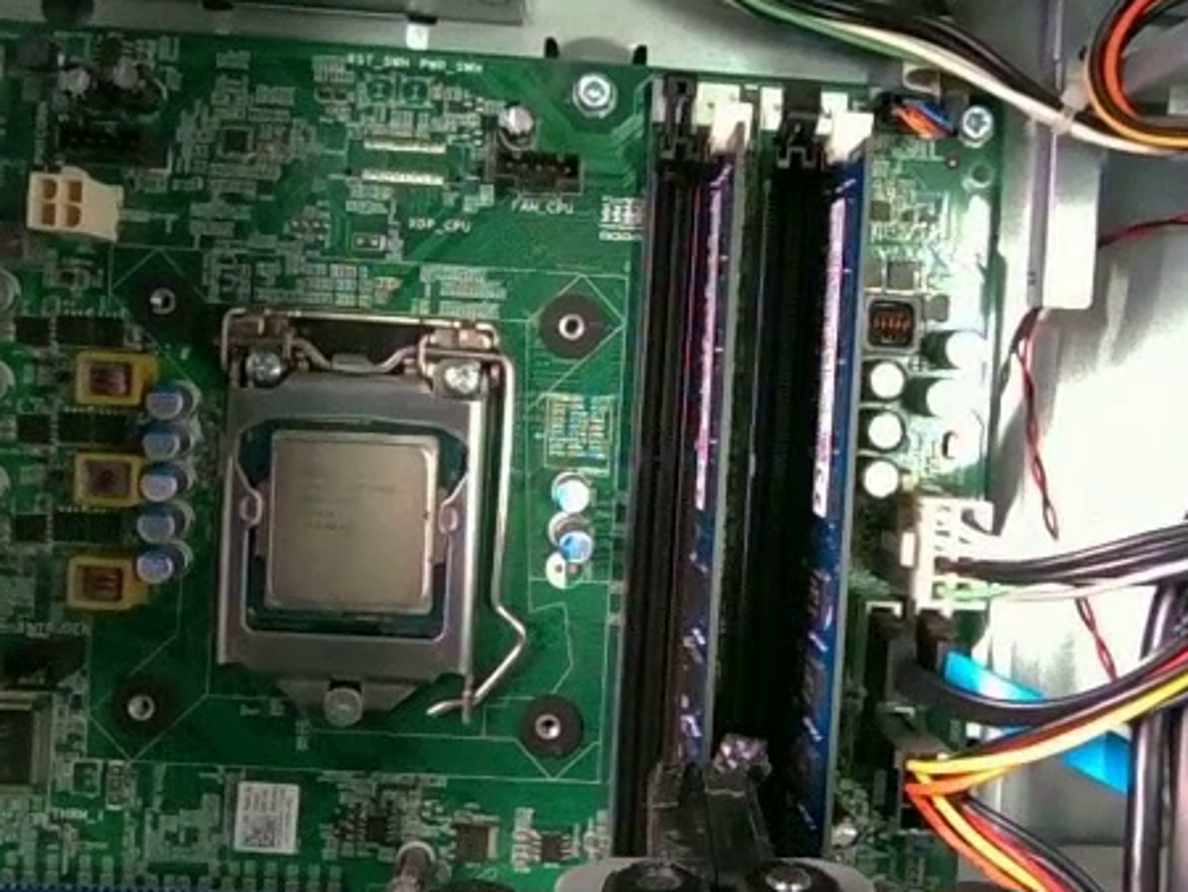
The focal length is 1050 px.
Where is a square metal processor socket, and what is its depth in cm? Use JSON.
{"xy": [352, 515], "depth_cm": 18.8}
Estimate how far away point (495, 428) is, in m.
0.194
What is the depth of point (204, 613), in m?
0.192
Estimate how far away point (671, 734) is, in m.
0.194
